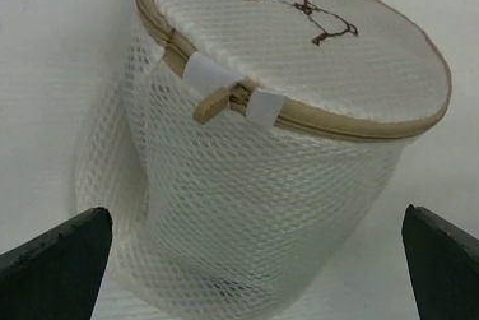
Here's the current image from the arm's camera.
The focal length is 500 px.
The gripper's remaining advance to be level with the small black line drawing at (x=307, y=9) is 122 mm.
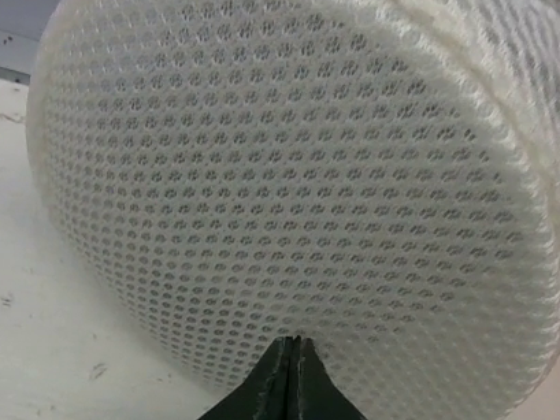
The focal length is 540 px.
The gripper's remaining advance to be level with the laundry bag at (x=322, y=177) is 10 mm.
